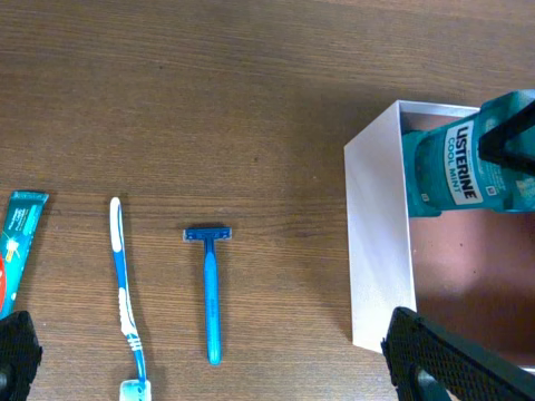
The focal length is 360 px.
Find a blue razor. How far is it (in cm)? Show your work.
Location: (195, 234)
Edge pixels: (207, 227), (207, 354)
Size in pixels = 354 - 227 = 127 px
Actual size ≈ 10.6 cm
Depth = focal length × actual size / size in pixels = 360 × 10.6 / 127 = 30.0 cm
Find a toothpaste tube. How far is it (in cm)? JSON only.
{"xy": [27, 204], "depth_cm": 31.2}
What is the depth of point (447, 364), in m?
0.07
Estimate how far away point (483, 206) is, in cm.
24.9
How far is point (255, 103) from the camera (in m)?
0.37
